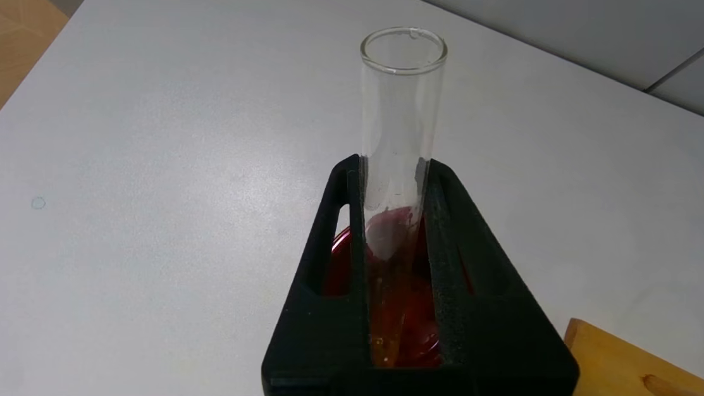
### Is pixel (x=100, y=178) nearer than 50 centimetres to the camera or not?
yes

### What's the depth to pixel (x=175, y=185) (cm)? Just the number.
26.6

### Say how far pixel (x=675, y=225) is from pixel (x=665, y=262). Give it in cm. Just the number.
2.5

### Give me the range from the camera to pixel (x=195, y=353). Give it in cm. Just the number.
24.4

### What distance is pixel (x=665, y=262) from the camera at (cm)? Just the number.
24.3

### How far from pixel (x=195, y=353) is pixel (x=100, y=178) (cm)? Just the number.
13.1

